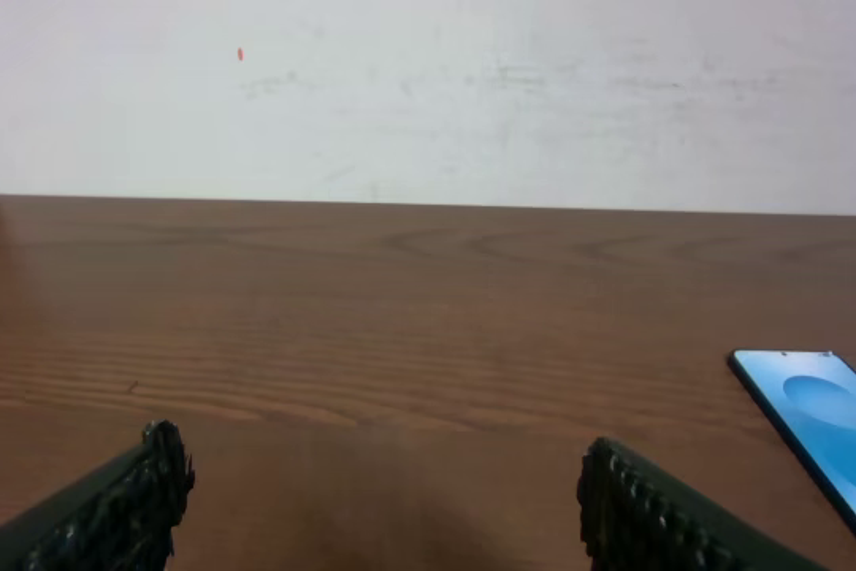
Input: is the phone at <826, 411> left of the jaws
Output: no
Input: How much more forward travel do the fingers need to be level with the phone at <826, 411>?
Output: 18.0 centimeters
